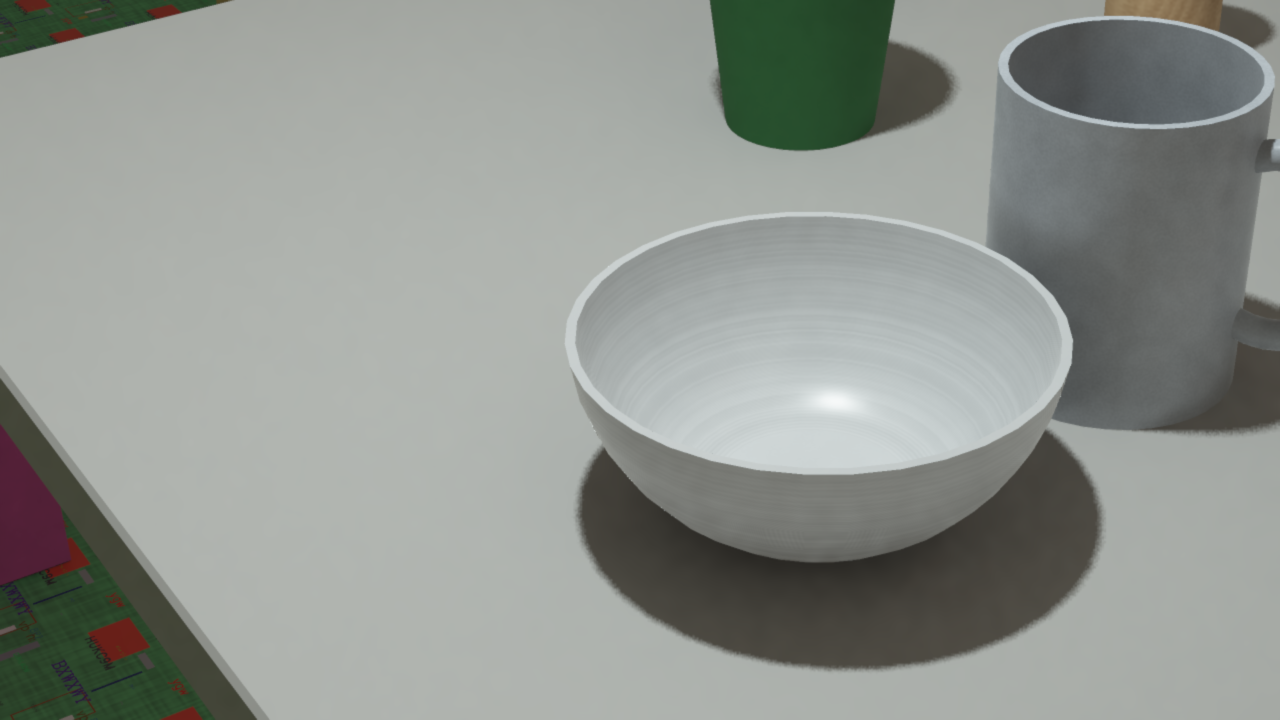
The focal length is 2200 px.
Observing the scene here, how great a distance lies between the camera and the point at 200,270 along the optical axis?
2.605 feet

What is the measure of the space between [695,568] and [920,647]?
0.235ft

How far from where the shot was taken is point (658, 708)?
58.6 cm

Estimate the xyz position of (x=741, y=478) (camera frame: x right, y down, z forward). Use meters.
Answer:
(0.027, 0.031, 0.582)

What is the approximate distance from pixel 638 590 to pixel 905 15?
0.43m

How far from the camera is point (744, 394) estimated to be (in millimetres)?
696

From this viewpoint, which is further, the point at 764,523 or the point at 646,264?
the point at 646,264

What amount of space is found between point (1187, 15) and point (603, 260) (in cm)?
27.9

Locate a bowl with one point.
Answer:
(818, 378)

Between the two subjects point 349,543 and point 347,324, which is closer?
point 349,543

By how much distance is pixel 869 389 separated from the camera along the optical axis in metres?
0.70

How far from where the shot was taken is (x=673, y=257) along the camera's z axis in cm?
68.7

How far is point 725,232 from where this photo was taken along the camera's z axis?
694 millimetres

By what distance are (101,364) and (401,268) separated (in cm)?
11.4

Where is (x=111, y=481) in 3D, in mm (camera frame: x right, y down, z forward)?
(-164, 38, 682)

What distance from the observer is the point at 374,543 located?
2.136ft

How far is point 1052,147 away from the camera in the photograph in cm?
65.4

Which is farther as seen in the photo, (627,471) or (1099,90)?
(1099,90)
